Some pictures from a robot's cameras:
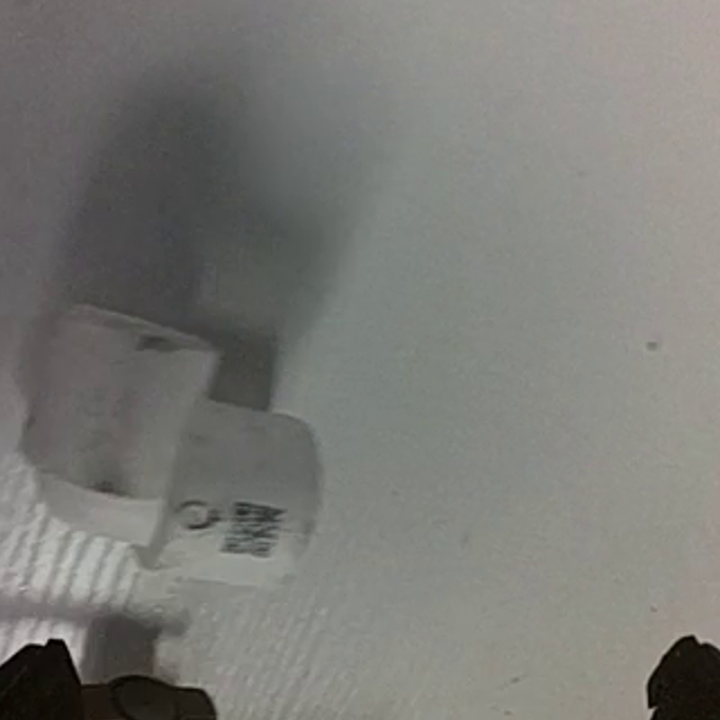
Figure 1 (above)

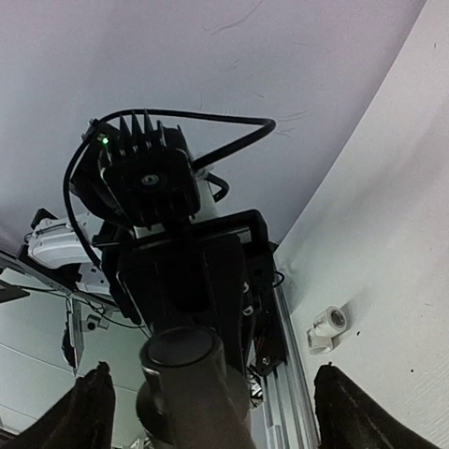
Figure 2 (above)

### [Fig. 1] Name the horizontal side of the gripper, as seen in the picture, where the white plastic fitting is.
left

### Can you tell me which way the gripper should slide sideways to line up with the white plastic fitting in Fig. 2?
right

